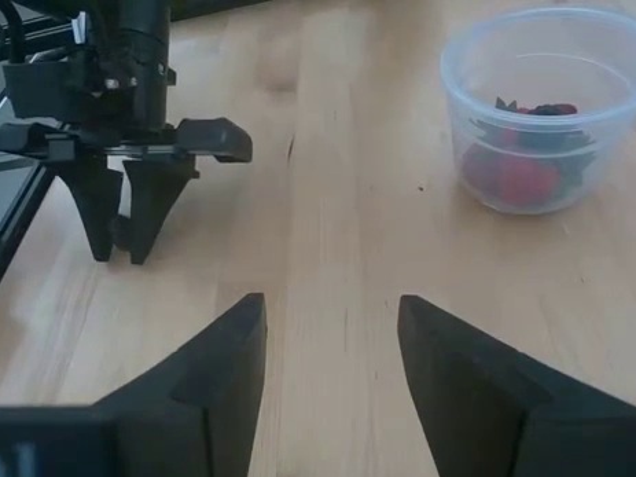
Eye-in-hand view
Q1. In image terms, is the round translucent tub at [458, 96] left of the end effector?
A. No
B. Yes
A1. A.

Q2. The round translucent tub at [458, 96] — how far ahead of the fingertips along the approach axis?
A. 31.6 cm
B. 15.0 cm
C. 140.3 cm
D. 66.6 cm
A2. B.

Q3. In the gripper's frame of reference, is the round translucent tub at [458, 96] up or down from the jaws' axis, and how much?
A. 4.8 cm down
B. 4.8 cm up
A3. B.

